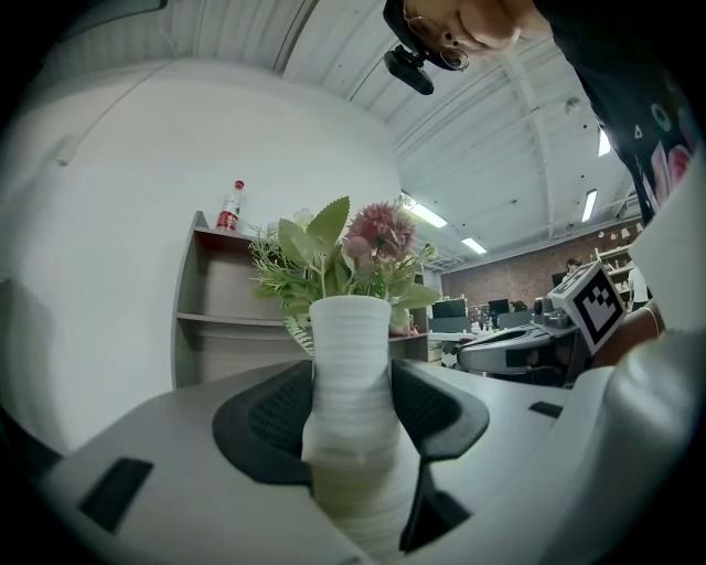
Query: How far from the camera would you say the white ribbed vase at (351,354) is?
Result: The white ribbed vase at (351,354) sits about 7.7 cm away.
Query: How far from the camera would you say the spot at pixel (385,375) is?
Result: The spot at pixel (385,375) sits about 8.2 cm away.
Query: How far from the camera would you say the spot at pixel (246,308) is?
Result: The spot at pixel (246,308) sits about 35.0 cm away.
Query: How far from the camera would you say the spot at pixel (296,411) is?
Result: The spot at pixel (296,411) sits about 6.5 cm away.
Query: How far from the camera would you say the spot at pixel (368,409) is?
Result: The spot at pixel (368,409) sits about 7.2 cm away.
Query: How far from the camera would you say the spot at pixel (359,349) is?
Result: The spot at pixel (359,349) sits about 7.8 cm away.
